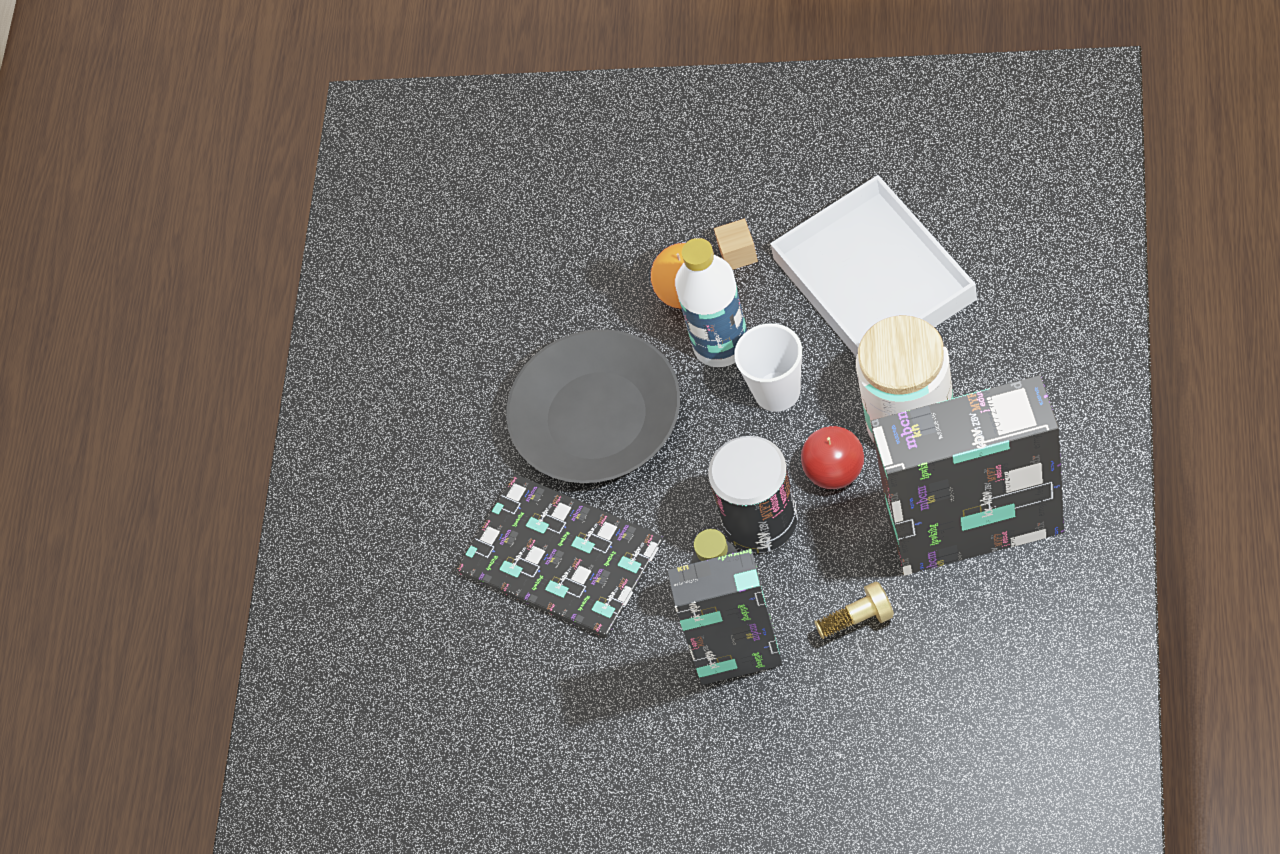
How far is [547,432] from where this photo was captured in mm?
2709

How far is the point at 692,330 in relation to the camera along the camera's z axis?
8.773 feet

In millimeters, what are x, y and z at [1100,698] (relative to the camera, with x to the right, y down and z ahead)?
(426, 251, 2478)

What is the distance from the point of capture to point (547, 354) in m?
2.73

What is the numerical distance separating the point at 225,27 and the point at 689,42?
680 millimetres

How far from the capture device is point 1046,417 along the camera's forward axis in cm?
239.5

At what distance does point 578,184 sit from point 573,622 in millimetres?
518

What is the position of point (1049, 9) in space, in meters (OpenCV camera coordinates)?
(0.553, -0.564, 3.616)

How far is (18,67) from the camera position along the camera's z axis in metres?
3.86

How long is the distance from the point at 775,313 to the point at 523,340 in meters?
0.26

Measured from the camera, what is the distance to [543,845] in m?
2.50

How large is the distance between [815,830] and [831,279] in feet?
1.96

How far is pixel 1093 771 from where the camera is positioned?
2.44m

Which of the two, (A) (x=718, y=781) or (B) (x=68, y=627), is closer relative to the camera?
(A) (x=718, y=781)

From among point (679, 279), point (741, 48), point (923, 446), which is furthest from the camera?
point (741, 48)

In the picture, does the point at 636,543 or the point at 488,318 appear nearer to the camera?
the point at 636,543

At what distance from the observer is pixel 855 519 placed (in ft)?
8.56

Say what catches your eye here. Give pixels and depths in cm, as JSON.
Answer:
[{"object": "bolt", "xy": [857, 611], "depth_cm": 253.1}, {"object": "jar", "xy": [901, 367], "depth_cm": 252.3}]
